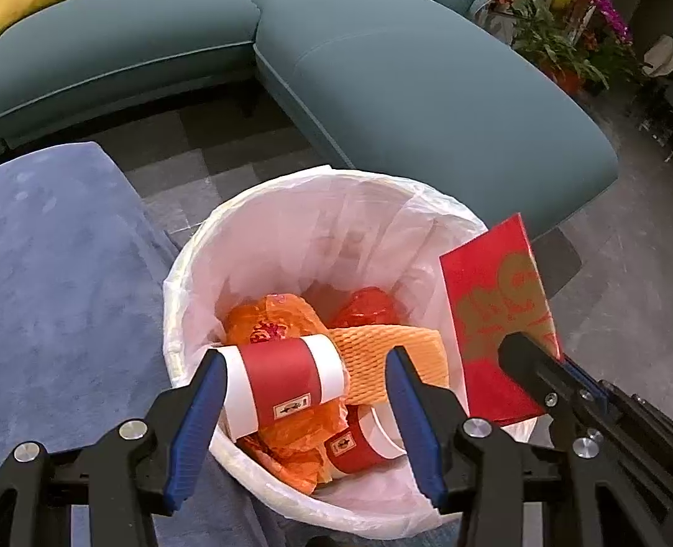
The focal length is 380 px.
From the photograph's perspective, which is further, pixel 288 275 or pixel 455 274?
pixel 288 275

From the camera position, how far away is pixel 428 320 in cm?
34.0

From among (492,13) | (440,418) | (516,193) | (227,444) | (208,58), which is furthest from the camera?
(492,13)

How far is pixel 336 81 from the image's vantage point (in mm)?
633

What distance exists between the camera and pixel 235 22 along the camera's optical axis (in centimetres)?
74.7

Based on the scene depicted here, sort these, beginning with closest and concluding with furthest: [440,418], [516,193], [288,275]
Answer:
1. [440,418]
2. [288,275]
3. [516,193]

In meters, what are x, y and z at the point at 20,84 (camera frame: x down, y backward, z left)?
(-0.399, -0.529, 0.667)

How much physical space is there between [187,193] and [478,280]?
34.00 inches

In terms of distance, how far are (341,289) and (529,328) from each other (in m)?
0.234

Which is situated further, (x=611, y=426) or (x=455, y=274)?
(x=455, y=274)

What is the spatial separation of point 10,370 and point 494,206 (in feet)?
2.056

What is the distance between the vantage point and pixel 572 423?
10.2cm

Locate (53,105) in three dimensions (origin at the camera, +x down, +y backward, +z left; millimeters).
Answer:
(-368, -614, 621)

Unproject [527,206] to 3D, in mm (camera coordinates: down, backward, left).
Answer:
(-106, -572, -318)

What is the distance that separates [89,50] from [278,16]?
0.446 meters

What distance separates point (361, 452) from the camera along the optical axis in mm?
281

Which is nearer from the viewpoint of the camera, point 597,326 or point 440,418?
point 440,418

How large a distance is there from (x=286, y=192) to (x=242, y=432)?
171mm

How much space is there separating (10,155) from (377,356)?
993mm

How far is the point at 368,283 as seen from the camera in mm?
362

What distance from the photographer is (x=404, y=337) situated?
0.952 ft

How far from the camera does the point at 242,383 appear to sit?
0.231 metres

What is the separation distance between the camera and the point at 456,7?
1054 mm
